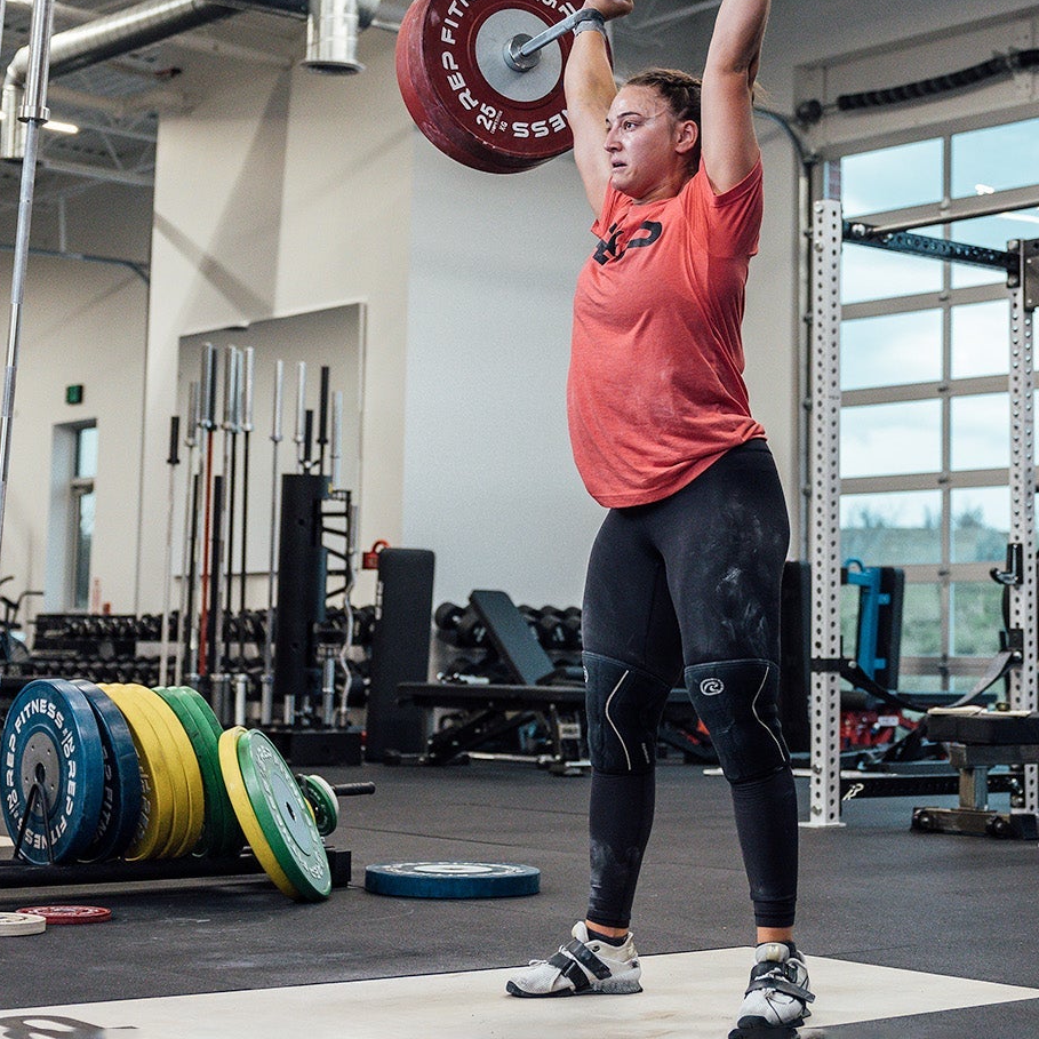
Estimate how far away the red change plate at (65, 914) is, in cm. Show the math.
Opposite edges: (19, 912), (112, 912)
Physical size ≈ 15.2 cm
Size in the image = 112 - 19 = 93 px
Focal length ≈ 1890 px
Distance from the camera = focal length · physical size / size in the image = 1890 · 15.2 / 93 = 308.9 cm
